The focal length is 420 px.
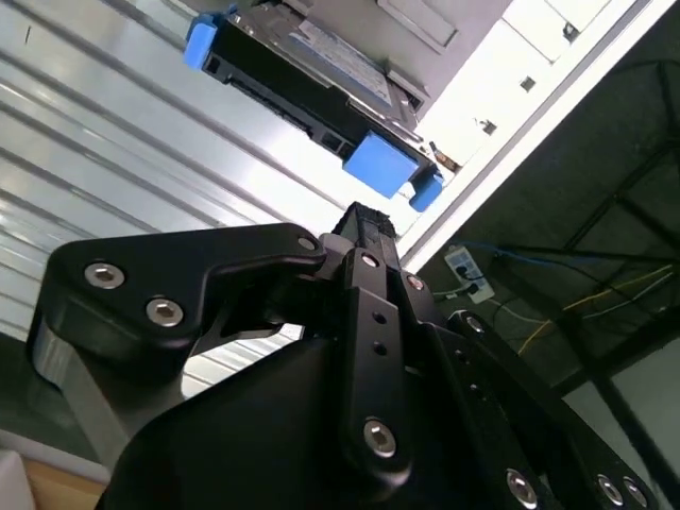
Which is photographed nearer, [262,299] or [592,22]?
[262,299]

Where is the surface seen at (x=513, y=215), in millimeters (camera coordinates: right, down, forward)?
(534, -112, 1278)

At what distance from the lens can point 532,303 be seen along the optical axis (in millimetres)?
1407

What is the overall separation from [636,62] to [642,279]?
27.76 inches

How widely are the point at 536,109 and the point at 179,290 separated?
32.2 cm

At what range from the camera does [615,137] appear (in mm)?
1146

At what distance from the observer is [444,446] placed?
78mm

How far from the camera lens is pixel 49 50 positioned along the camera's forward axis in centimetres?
30.1

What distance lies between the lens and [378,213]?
0.173 m

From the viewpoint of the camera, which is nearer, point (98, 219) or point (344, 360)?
point (344, 360)

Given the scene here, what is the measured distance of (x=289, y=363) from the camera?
8.2cm

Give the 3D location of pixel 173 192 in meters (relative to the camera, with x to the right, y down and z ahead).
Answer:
(-0.142, -0.051, 0.362)

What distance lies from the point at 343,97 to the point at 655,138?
1.327 metres

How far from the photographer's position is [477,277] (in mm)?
1387

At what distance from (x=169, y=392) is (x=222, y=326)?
30 mm

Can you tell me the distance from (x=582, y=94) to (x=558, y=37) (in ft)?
0.152

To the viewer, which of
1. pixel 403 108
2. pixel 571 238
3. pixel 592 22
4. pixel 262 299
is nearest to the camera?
pixel 262 299

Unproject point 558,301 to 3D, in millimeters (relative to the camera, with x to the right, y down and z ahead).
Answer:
(749, 168, 1425)

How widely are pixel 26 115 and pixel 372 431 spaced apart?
38.7cm

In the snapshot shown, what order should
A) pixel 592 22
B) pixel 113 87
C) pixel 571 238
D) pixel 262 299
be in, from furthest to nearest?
pixel 571 238, pixel 113 87, pixel 592 22, pixel 262 299

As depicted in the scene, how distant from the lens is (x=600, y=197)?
123.7 cm

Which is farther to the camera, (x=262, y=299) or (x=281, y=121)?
(x=281, y=121)

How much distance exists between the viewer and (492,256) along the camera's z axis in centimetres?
134.9
